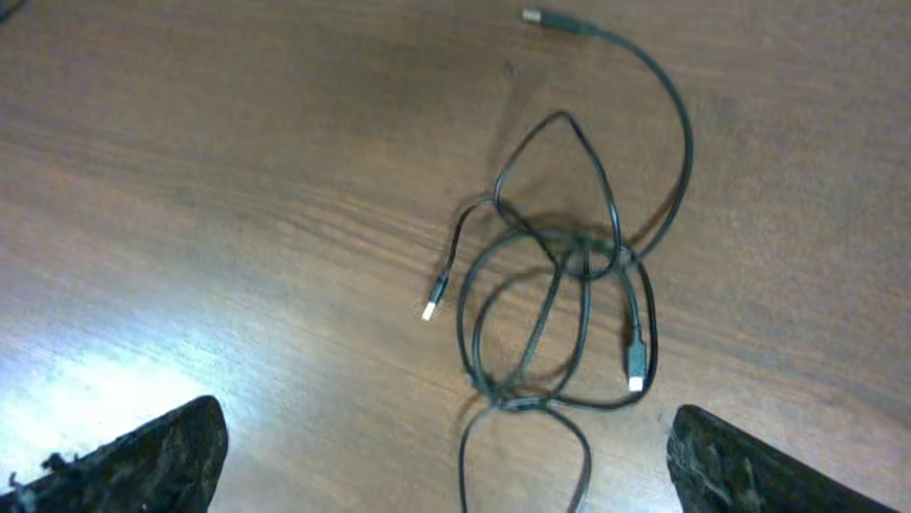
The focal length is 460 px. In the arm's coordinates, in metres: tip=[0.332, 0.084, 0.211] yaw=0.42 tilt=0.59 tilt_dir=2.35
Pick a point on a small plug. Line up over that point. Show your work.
Small plug: pixel (636, 348)
Where the gripper would land: (530, 347)
Gap right in the image ≈ 0.066 m
Gap up in the image ≈ 0.001 m
Image right, in the arm's axes = (cos(yaw), sin(yaw)) = (cos(0.42), sin(0.42)) = (0.913, 0.408)
Image up, in the arm's axes = (-sin(yaw), cos(yaw)) = (-0.408, 0.913)
Move = gap right * image right + gap up * image up = 0.066 * (0.913, 0.408) + 0.001 * (-0.408, 0.913) = (0.060, 0.028) m
New position = tip + move = (0.332, 0.084) + (0.060, 0.028) = (0.392, 0.112) m
Length of the move = sqrt(0.060^2 + 0.028^2) = 0.066 m
Lined up before the move (within 0.02 m)? 0.066 >= 0.02, so no
